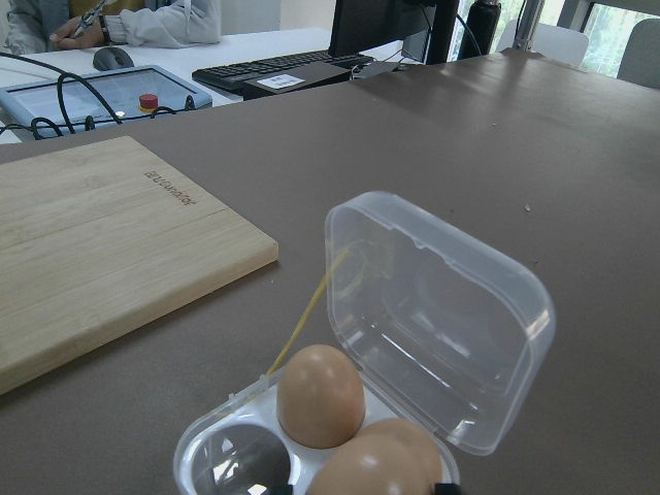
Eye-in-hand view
The physical width of the egg at (320, 389) comes out to 0.041 m.
From the look of it, the egg at (320, 389) is 0.216 m from the camera.
